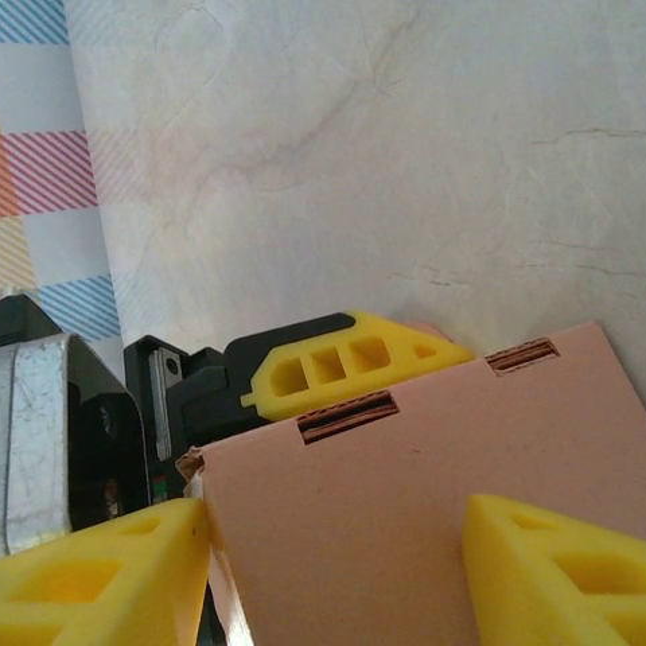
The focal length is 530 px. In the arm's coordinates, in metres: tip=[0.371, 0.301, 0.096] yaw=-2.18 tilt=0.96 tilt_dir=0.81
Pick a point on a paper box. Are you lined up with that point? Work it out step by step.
Paper box: pixel (440, 458)
Spot straight below the gripper: (334, 524)
Gap right in the image ≈ 0.003 m
Gap up in the image ≈ 0.006 m
Image right, in the arm's axes = (cos(yaw), sin(yaw)) = (cos(-2.18), sin(-2.18)) = (-0.572, -0.820)
Image up, in the arm's axes = (-sin(yaw), cos(yaw)) = (0.820, -0.572)
Move = gap right × image right + gap up × image up = 0.003 × (-0.572, -0.820) + 0.006 × (0.820, -0.572) = (0.003, -0.006) m
New position = tip + move = (0.371, 0.301) + (0.003, -0.006) = (0.374, 0.295) m
Distance to move = √(0.003² + (-0.006)²) = 0.007 m
Lined up (within 0.02 m)? 0.007 < 0.02, so yes
